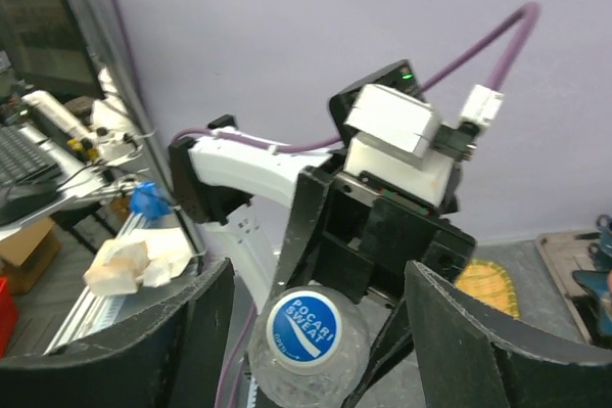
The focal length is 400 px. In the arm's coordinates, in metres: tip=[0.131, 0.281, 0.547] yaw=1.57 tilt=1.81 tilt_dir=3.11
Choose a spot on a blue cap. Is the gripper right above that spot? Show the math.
Blue cap: at (304, 327)
Going straight down, the gripper lands at: (323, 291)
Gap right in the image ≈ -0.008 m
Gap up in the image ≈ -0.012 m
Image right, in the arm's axes = (cos(yaw), sin(yaw)) = (cos(1.57), sin(1.57)) = (0.001, 1.000)
Image up, in the arm's axes = (-sin(yaw), cos(yaw)) = (-1.000, 0.001)
Move = gap right × image right + gap up × image up = -0.008 × (0.001, 1.000) + (-0.012) × (-1.000, 0.001) = (0.012, -0.008) m
Goal = tip + move = (0.131, 0.281) + (0.012, -0.008) = (0.143, 0.273) m
Length of the move = √(0.012² + (-0.008)²) = 0.014 m
Lined up (within 0.02 m)? 0.014 < 0.02, so yes
